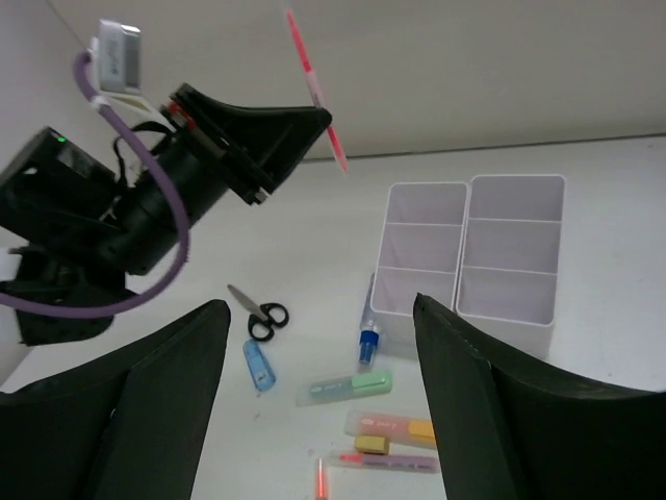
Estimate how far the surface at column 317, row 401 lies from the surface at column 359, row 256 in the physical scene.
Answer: Around 23.0cm.
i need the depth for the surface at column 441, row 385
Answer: Around 11.2cm.
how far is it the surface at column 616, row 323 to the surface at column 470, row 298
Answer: Around 15.3cm.
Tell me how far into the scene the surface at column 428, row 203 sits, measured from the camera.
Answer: Around 50.1cm.
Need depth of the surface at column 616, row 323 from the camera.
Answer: Around 43.5cm.
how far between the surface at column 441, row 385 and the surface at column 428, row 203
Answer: Around 41.0cm.
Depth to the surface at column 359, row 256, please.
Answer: Around 63.3cm.
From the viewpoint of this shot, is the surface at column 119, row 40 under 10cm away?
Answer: No.
